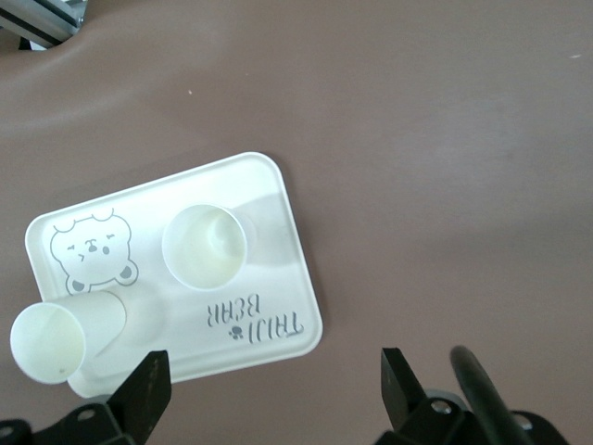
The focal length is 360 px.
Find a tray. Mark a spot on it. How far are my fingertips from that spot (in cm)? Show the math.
Where the fingertips would meet: pixel (275, 354), depth ≈ 16.4 cm
Tray: pixel (278, 199), depth ≈ 37.9 cm
Ahead = object depth - fingertip depth = 37.9 - 16.4 = 21.5 cm
Right of the fingertips ≈ -1.1 cm
Down from the fingertips ≈ -8.5 cm
Straight-line distance = sqrt(ahead^2 + right^2 + down^2) = sqrt(21.5^2 + (-1.1)^2 + (-8.5)^2) = 23.1 cm
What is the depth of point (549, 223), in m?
0.353
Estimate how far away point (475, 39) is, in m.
0.348
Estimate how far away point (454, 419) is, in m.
0.098
